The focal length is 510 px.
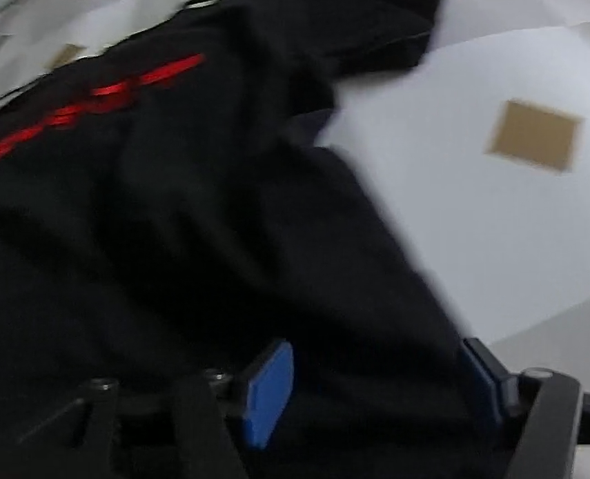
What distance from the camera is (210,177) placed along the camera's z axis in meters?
0.286

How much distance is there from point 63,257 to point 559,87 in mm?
315

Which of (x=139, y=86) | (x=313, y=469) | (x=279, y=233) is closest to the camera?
(x=313, y=469)

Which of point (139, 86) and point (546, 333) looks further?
point (139, 86)

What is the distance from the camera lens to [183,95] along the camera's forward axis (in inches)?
13.43

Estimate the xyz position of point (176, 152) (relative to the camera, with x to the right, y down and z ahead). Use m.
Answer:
(-0.074, -0.052, 0.307)

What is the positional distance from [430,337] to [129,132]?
0.807ft

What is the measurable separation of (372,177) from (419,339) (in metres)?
0.103

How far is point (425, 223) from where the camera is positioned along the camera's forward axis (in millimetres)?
239

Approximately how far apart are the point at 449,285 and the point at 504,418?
13.2 cm

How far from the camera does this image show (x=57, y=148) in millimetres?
358

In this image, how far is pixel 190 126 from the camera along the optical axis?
12.55 inches

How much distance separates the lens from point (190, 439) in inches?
2.96

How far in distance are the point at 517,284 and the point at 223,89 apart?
0.225 meters

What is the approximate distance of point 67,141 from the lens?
14.07 inches

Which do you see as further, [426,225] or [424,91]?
[424,91]

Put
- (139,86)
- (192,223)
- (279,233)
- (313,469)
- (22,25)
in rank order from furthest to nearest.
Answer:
(22,25), (139,86), (192,223), (279,233), (313,469)

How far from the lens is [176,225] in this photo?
0.271m

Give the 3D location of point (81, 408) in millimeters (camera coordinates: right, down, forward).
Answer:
(-40, 31, 86)

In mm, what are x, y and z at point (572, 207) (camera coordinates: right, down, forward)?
(131, -15, 219)

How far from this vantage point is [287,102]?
12.01 inches

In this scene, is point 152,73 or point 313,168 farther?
point 152,73

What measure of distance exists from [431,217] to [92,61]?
1.143ft
